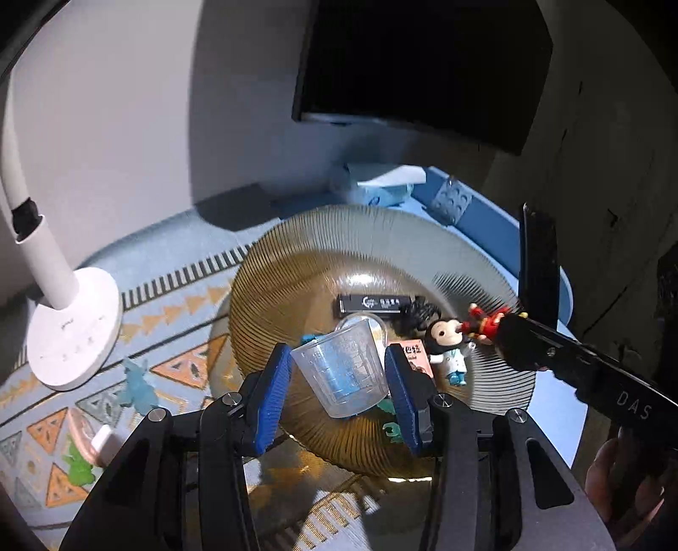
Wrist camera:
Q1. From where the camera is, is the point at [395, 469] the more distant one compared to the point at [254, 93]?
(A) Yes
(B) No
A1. B

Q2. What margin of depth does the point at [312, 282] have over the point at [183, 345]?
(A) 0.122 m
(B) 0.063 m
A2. B

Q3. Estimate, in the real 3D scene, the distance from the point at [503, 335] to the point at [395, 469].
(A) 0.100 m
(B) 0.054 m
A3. A

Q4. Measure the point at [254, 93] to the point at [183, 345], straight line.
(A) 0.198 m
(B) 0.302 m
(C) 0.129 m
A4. B

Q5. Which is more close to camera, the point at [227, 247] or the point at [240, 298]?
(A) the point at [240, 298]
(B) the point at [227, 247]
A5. A

